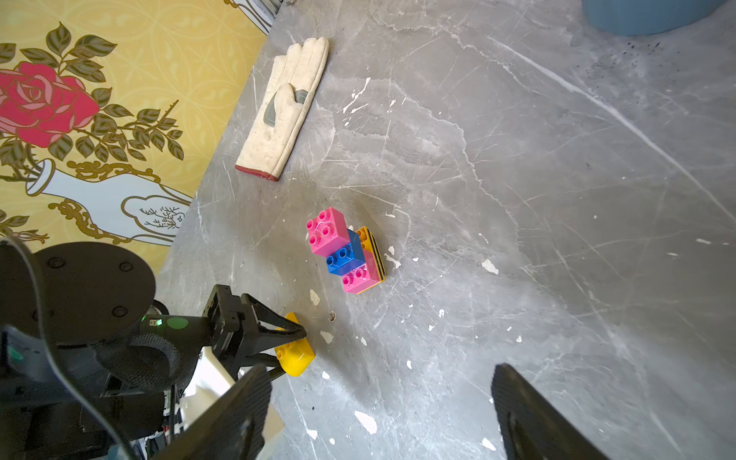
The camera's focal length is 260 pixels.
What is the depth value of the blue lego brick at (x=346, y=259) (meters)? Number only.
0.244

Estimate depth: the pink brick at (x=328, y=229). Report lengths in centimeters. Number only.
23.1

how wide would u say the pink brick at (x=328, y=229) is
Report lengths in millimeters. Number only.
37

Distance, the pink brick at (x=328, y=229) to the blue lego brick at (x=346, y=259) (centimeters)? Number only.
3.3

